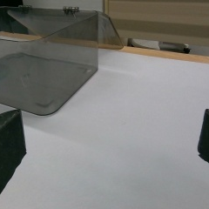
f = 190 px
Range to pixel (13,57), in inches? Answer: approximately 7.9 inches
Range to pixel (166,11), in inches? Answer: approximately 49.2 inches
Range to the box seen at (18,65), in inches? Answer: approximately 8.0 inches
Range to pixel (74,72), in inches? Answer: approximately 10.4 inches
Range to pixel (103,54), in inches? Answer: approximately 16.2 inches
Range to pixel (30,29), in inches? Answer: approximately 14.8 inches
